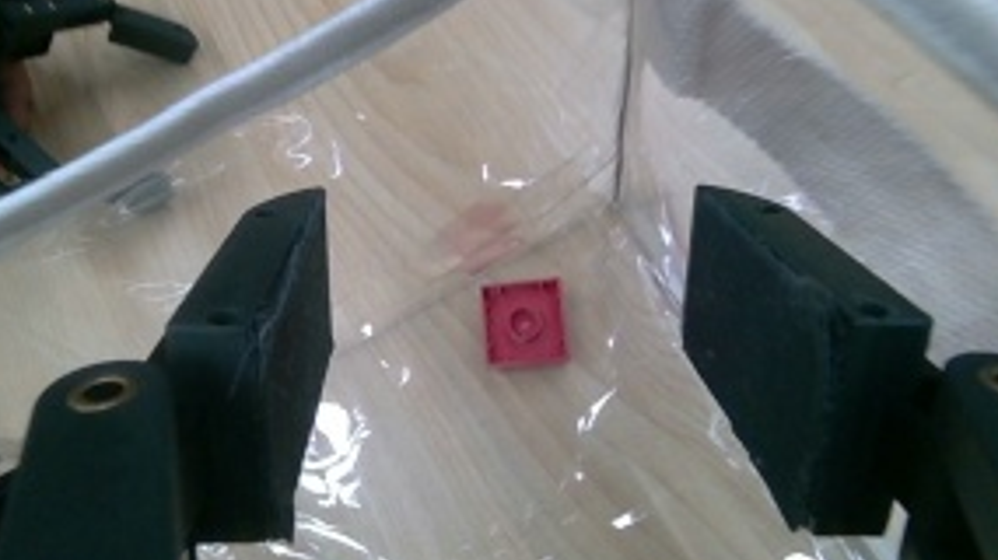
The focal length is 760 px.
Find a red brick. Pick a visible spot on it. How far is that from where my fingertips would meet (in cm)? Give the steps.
Where the fingertips would meet: at (503, 247), depth: about 11.2 cm
Red brick: at (527, 327), depth: about 29.3 cm
Ahead = object depth - fingertip depth = 29.3 - 11.2 = 18.1 cm
Right of the fingertips: about 2.4 cm
Down from the fingertips: about 4.4 cm
Distance = sqrt(ahead^2 + right^2 + down^2) = sqrt(18.1^2 + 2.4^2 + 4.4^2) = 18.8 cm
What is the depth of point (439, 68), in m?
0.359
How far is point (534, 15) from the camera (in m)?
0.361
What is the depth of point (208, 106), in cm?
11.4
